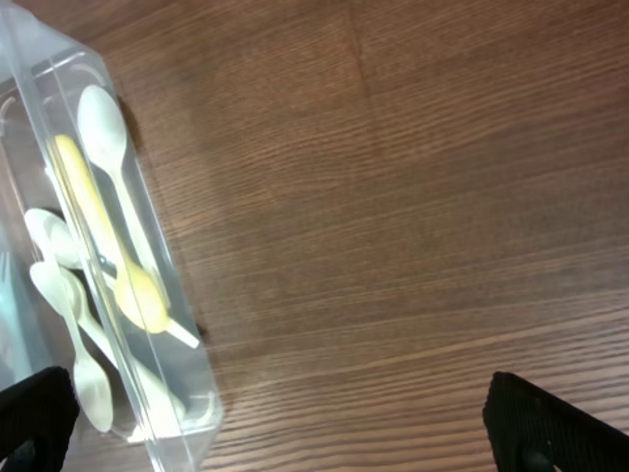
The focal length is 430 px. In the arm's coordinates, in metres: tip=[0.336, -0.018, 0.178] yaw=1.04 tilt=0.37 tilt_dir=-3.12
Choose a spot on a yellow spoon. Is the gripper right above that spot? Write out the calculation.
Yellow spoon: pixel (139, 296)
Going straight down, the gripper lands at: (338, 255)
Error right in the picture ≈ -0.136 m
Error up in the picture ≈ -0.032 m
Picture right, in the arm's axes = (cos(yaw), sin(yaw)) = (cos(1.04), sin(1.04)) = (0.506, 0.862)
Picture up, in the arm's axes = (-sin(yaw), cos(yaw)) = (-0.862, 0.506)
Move = error right · picture right + error up · picture up = -0.136 · (0.506, 0.862) + (-0.032) · (-0.862, 0.506) = (-0.041, -0.133) m
Goal = tip + move = (0.336, -0.018) + (-0.041, -0.133) = (0.295, -0.151) m
Length of the move = √((-0.041)² + (-0.133)²) = 0.139 m
Lined up (within 0.02 m)? 0.139 ≥ 0.02, so no
